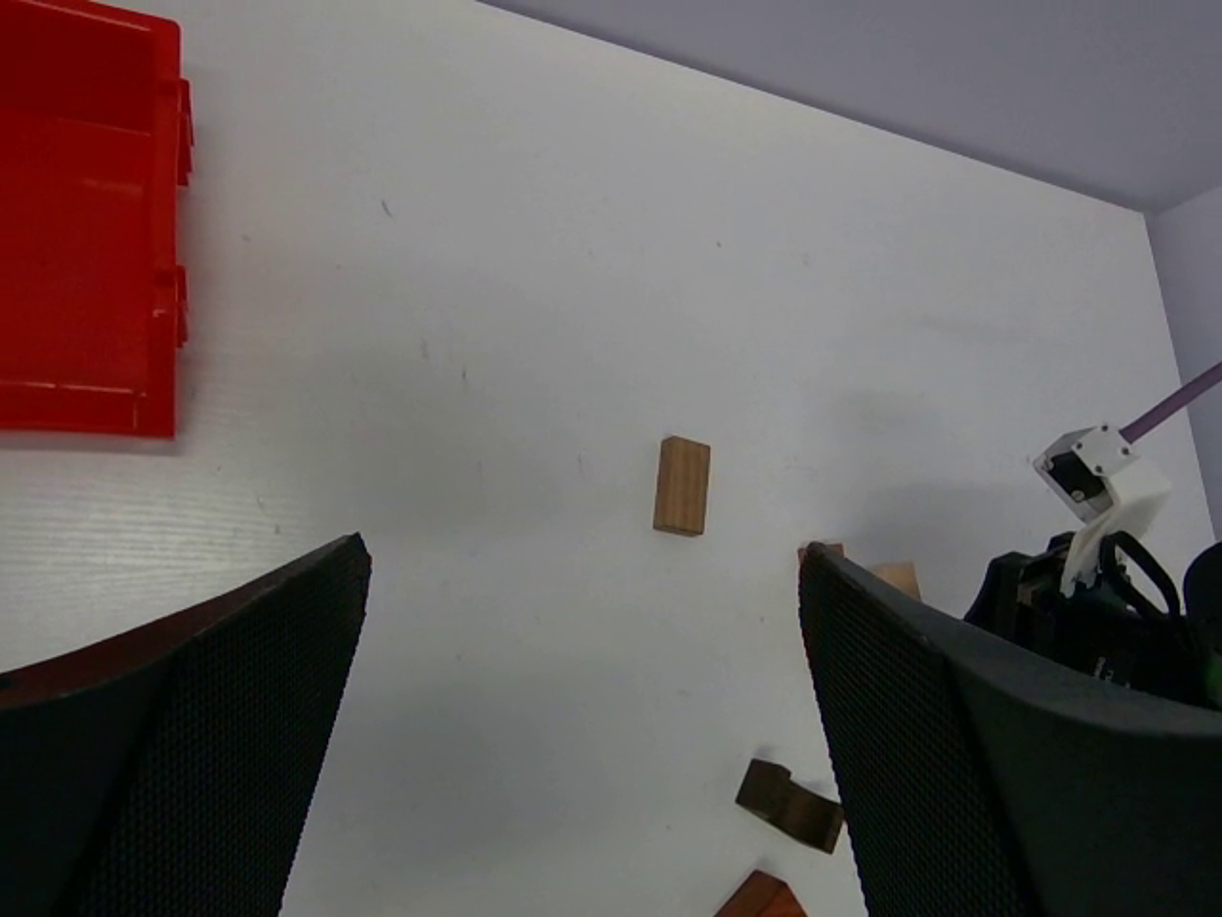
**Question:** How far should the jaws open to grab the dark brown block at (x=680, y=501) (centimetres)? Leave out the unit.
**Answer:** 3.2

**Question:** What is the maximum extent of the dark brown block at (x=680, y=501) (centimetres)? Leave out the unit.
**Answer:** 6.1

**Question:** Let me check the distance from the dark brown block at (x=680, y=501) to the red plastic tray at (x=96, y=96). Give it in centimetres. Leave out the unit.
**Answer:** 37.7

